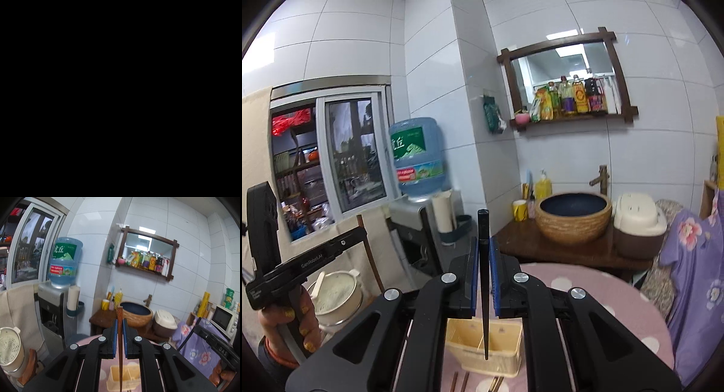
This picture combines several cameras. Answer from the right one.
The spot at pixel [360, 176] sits 35.6 in from the camera.
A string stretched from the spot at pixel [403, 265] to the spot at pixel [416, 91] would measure 43.2 in.
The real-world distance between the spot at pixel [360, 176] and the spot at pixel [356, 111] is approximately 15.4 in.
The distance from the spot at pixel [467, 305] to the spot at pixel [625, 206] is 28.3 in.
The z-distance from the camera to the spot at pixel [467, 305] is 2.5 in.
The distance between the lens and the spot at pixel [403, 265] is 41.3 in.
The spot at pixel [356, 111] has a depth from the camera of 32.3 in.
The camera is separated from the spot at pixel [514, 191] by 44.5 in.
